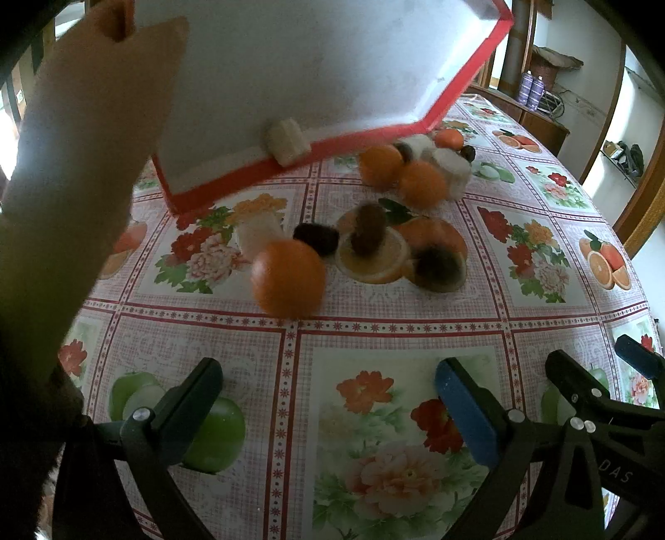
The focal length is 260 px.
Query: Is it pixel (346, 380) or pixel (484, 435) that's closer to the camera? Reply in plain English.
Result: Of pixel (346, 380) and pixel (484, 435), the camera is closer to pixel (484, 435).
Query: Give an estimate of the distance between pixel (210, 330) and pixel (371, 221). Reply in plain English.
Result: The segment joining pixel (210, 330) and pixel (371, 221) has a length of 10.8 centimeters.
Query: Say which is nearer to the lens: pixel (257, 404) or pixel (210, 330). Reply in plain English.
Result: When pixel (257, 404) and pixel (210, 330) are compared by distance to the camera, the closer is pixel (257, 404).
